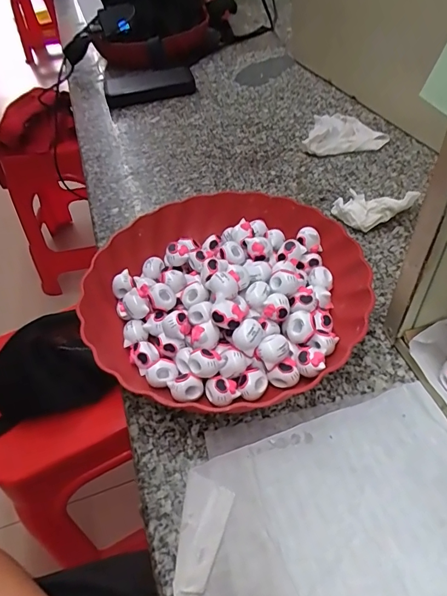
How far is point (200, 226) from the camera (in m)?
0.357
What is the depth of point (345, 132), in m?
0.577
